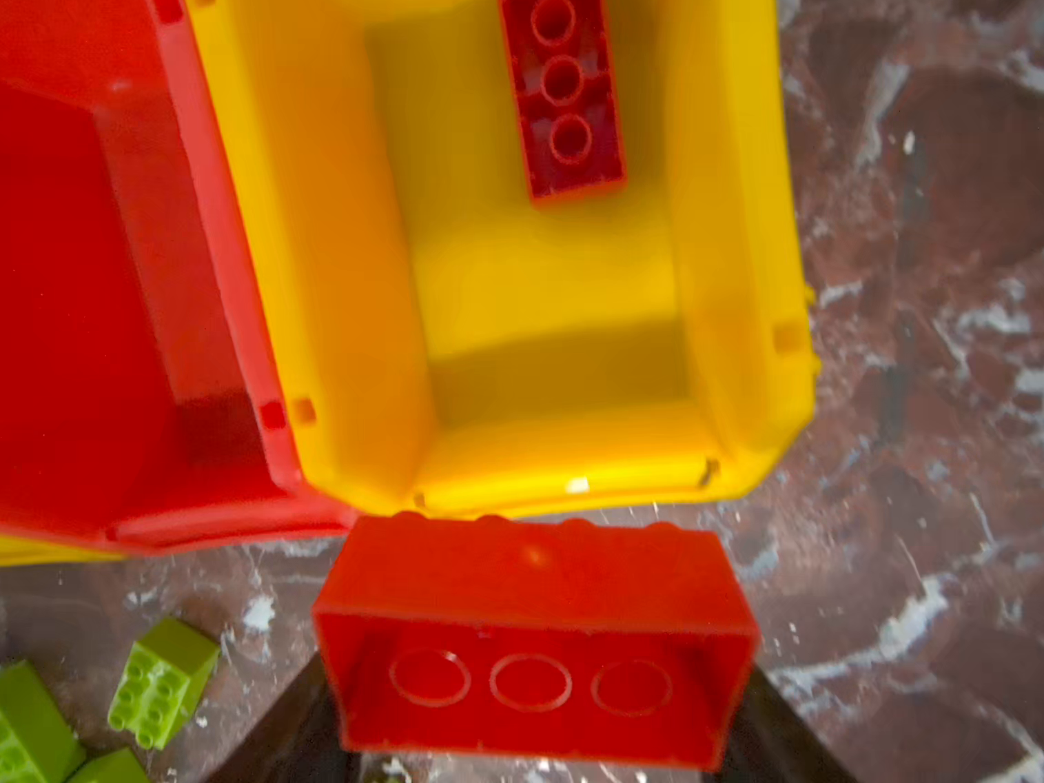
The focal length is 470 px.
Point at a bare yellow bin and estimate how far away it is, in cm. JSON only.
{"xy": [524, 359], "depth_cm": 18.2}
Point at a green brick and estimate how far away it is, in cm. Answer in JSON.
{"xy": [175, 655], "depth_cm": 22.3}
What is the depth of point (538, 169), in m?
0.15
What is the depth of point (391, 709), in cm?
6.6
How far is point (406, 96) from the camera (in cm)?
17.0
